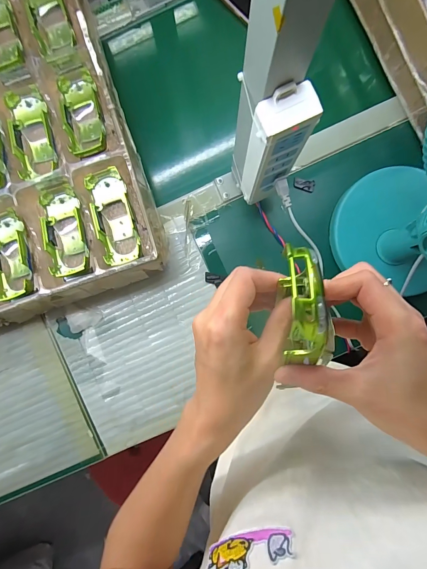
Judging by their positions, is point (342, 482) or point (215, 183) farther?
point (215, 183)

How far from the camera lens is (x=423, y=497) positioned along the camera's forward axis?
0.19 m

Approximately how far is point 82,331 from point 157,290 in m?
0.14

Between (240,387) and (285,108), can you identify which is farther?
(285,108)

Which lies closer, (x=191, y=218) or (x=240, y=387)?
(x=240, y=387)

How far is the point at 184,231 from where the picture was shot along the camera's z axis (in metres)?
0.50

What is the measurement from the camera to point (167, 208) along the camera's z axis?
50.0 cm

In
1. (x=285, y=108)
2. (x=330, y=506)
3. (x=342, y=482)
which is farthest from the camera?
(x=285, y=108)

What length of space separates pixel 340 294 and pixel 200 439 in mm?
134

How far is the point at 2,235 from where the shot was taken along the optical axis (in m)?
0.44

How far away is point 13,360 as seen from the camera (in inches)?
19.77

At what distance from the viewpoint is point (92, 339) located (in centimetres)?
49.5

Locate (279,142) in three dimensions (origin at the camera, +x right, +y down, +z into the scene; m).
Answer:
(0.062, -0.133, 0.293)

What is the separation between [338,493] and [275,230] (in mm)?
368

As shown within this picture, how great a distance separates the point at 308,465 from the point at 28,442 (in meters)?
0.48

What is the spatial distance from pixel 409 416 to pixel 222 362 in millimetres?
112

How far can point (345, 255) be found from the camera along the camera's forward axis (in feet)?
1.56

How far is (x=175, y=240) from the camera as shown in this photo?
0.50 meters

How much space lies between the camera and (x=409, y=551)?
0.524 feet

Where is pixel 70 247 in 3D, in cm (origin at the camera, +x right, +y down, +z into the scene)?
(-21.0, -5.3, 44.2)

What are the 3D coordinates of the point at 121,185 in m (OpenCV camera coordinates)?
(-0.131, -0.141, 0.436)

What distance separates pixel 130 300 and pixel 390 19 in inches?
22.18

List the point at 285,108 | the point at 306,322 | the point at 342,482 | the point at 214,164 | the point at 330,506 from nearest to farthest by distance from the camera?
the point at 306,322
the point at 330,506
the point at 342,482
the point at 285,108
the point at 214,164
